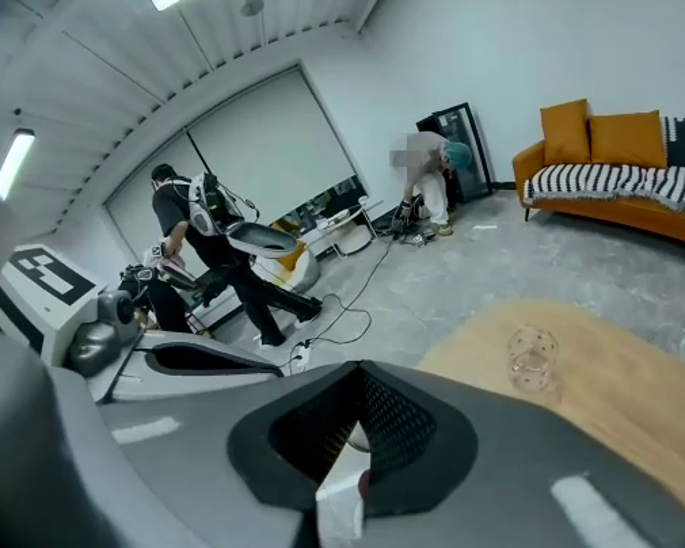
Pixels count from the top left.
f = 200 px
1. From the camera, how far is point (266, 120)?
2.28 m
2. Tell me the distance from the viewpoint to point (365, 71).
2.03 m
3. Estimate how far from the lens point (289, 166) is.
2.57 m
4. Can you tell how far point (543, 236) is from the camera?
1.02 m
5. Please tell me the depth of point (326, 172) as seen from the camera.
2.72 m
6. Checking: how far is point (372, 170) from my camera right now?
2.61 m
